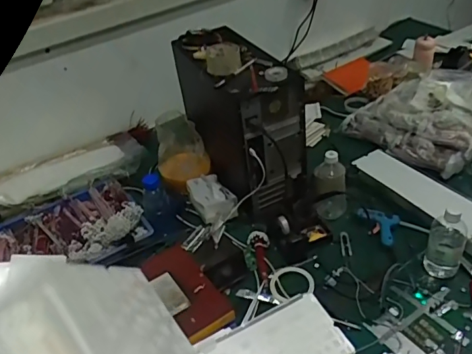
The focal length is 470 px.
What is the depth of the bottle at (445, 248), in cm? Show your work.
Endpoints: (453, 210), (437, 278)
True span ≈ 14.7 cm
Apparent span = √((453 - 437)² + (278 - 210)²) = 70 px
Depth = focal length × true span / apparent span = 470 × 14.7 / 70 = 98.7 cm
